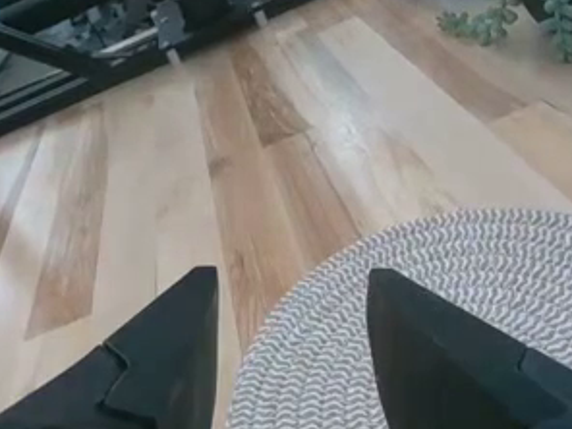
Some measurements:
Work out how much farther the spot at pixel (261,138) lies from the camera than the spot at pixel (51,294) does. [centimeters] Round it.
8 centimeters

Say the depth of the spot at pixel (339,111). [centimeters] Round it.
47 centimeters

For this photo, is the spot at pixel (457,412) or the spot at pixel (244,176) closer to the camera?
the spot at pixel (457,412)

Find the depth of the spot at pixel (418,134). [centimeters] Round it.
40 centimeters

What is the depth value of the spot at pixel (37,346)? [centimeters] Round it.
36 centimeters

